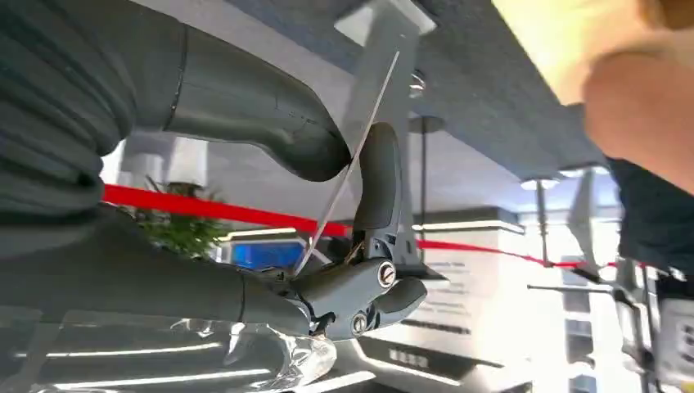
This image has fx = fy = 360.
How far off is the point at (628, 360) from whoever took this picture?
Answer: Approx. 1.59 m
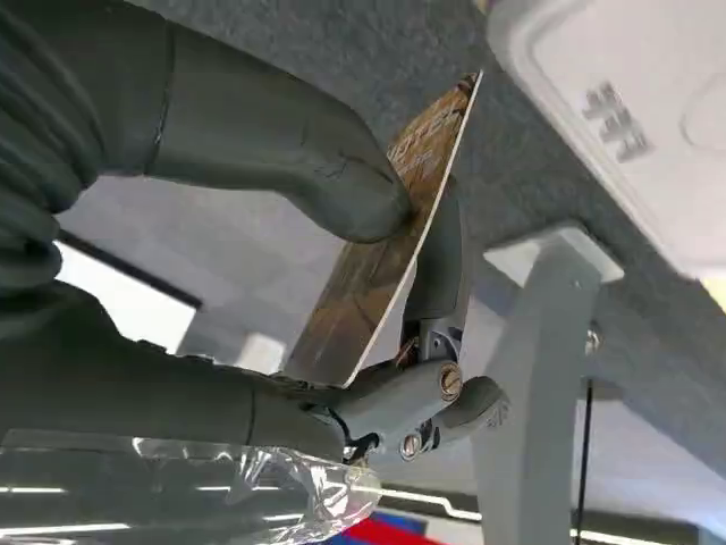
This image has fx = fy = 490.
How far off is the point at (507, 229) from whoever took this picture?
Answer: Approx. 1.49 m
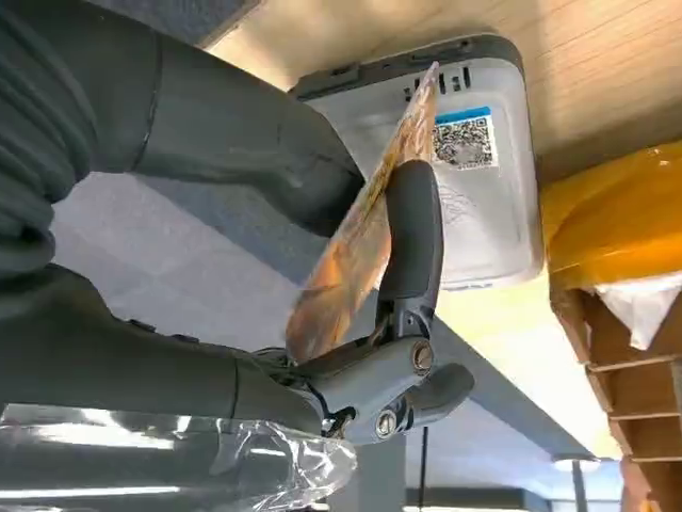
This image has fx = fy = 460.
How far off is the point at (392, 479) from whoever took this picture?
Answer: Approx. 1.23 m
